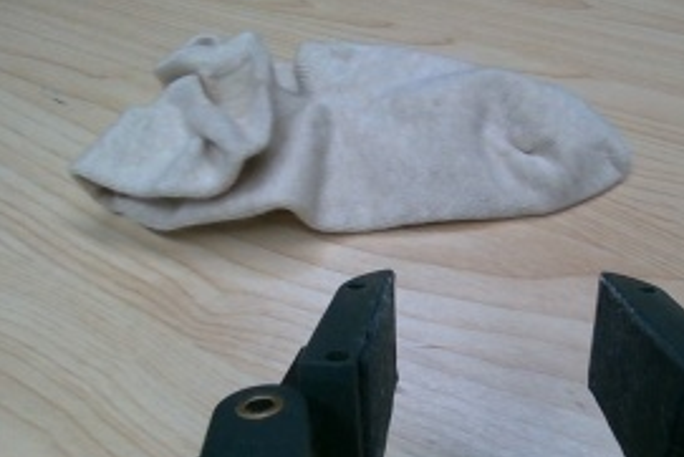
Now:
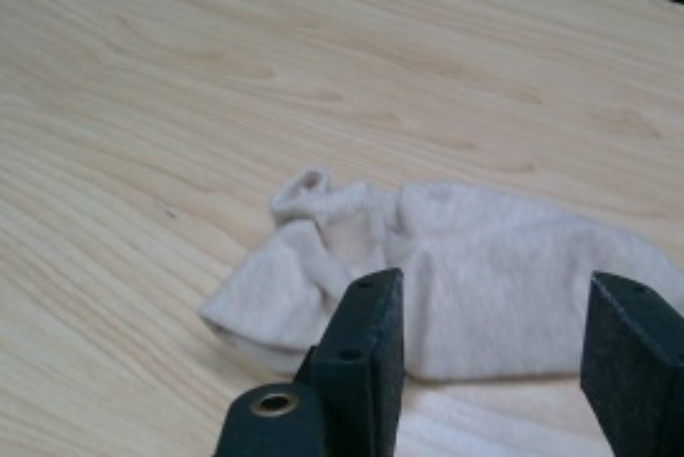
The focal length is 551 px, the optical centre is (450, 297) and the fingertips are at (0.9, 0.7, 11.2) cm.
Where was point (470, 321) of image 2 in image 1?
[371, 170]
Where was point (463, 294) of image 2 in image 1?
[363, 144]
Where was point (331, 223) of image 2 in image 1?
[217, 77]
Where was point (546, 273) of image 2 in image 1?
[452, 118]
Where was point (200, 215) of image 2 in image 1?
[91, 100]
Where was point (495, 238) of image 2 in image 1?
[399, 89]
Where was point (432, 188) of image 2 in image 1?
[334, 47]
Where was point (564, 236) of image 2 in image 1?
[472, 81]
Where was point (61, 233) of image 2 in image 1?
out of view
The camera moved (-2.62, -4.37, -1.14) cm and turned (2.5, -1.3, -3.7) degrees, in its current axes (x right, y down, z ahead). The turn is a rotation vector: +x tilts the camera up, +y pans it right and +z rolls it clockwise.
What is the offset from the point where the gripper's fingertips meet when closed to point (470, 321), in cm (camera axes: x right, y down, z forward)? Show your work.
Same point in image 1: (371, 170)
Lens distortion: small
Without the rotation = (371, 170) rotated by (-2.5, 1.3, 3.7) degrees = (392, 191)
Parallax in y = 191 - 321 = -130 px
Pixels from centre = 191 - 297 = -106 px
Depth = (focal length * move down - pixels from centre * move ahead) / parallax = (551 * (-4.37) - (-106) * (-1.14)) / (-130) = (-2407.87 - 120.84) / (-130) = -2528.71 / (-130) = 19.5 cm
Right of the camera = (x - centre x) * depth / focal length = (470 - 450) * 19.5 / 551 = 0.7 cm
Down from the camera = (y - centre y) * depth / focal length = (321 - 297) * 19.5 / 551 = 0.8 cm
From the fingertips = (right, down, depth) - fingertips = (0.7, 0.8, 19.5) - (0.9, 0.7, 11.2) = (-0.2, 0.1, 8.3) cm
Would the fingertips close on that exact spot? no
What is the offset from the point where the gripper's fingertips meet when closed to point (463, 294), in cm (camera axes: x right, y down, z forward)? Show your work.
Same point in image 1: (363, 144)
Lens distortion: small
Without the rotation = (363, 144) rotated by (-2.5, 1.3, 3.7) degrees = (386, 165)
Parallax in y = 165 - 294 = -129 px
Pixels from centre = 165 - 297 = -132 px
Depth = (focal length * move down - pixels from centre * move ahead) / parallax = (551 * (-4.37) - (-132) * (-1.14)) / (-129) = (-2407.87 - 150.48) / (-129) = -2558.35 / (-129) = 19.8 cm
Right of the camera = (x - centre x) * depth / focal length = (463 - 450) * 19.8 / 551 = 0.5 cm
Down from the camera = (y - centre y) * depth / focal length = (294 - 297) * 19.8 / 551 = -0.1 cm
From the fingertips = (right, down, depth) - fingertips = (0.5, -0.1, 19.8) - (0.9, 0.7, 11.2) = (-0.4, -0.8, 8.6) cm
Would the fingertips close on that exact spot? no
